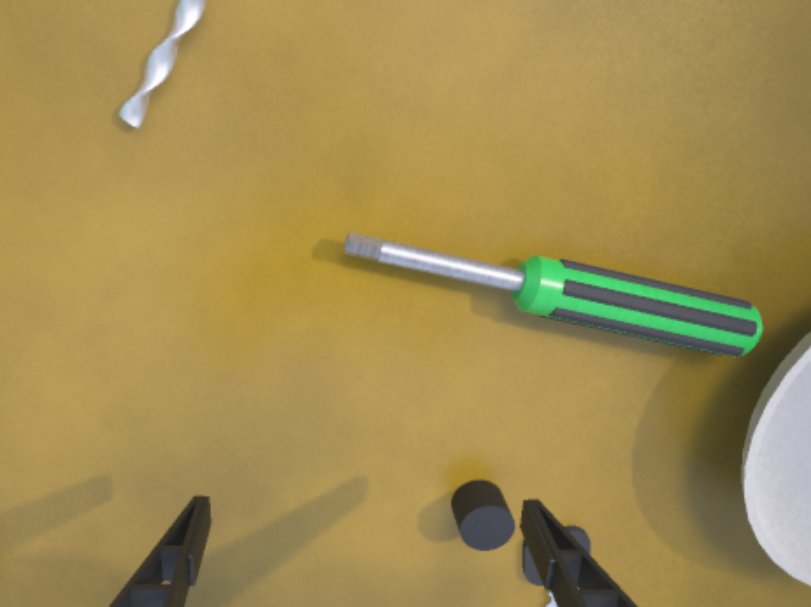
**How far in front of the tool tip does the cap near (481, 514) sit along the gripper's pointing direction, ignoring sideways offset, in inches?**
Looking down the gripper's axis, the fingertips are behind the cap near (481, 514) by 1.4 in.

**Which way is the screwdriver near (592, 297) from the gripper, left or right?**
The side of the gripper that the screwdriver near (592, 297) is on is the right.

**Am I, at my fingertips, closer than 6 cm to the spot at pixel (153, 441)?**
no

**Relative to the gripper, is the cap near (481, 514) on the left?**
no

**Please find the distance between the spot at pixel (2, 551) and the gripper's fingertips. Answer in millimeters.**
Right now, the spot at pixel (2, 551) is 142 mm from the gripper tips.

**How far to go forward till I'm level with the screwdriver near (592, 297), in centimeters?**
In the pointing direction, the distance still to close between the jaws and the screwdriver near (592, 297) is 3.1 cm.

